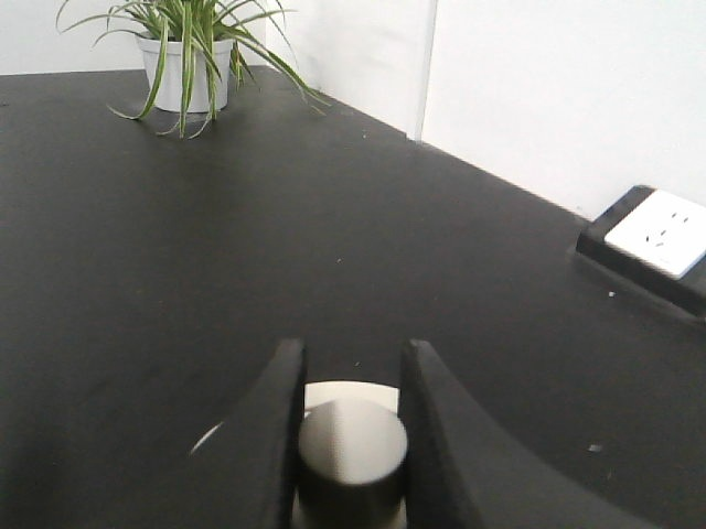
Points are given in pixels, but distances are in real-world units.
The spot at pixel (55, 293) and the spot at pixel (23, 449) sit about 0.179 m from each other.
From the look of it, the spot at pixel (55, 293) is 0.488 m from the camera.
Measured from the camera, the spot at pixel (398, 166) is 0.839 m away.
